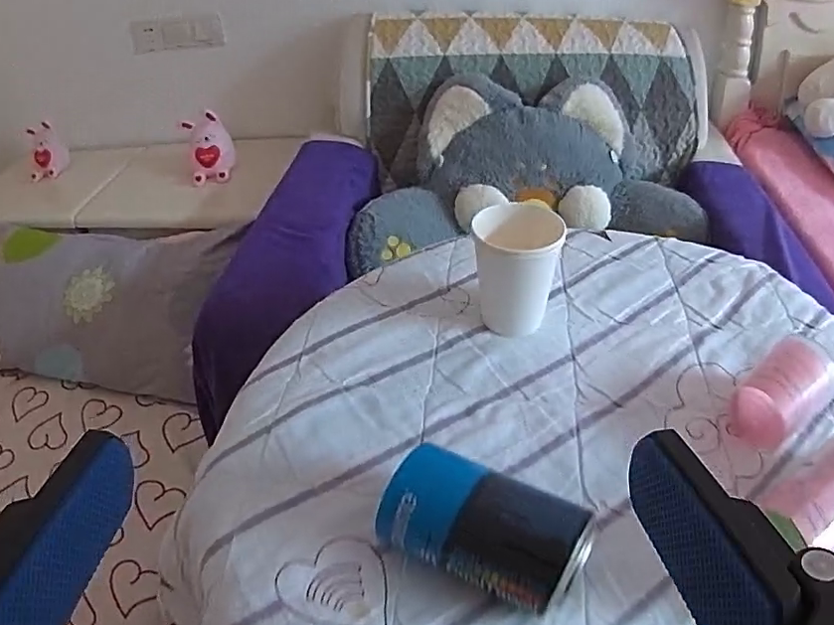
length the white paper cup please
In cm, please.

10.9 cm

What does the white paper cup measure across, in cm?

6.0 cm

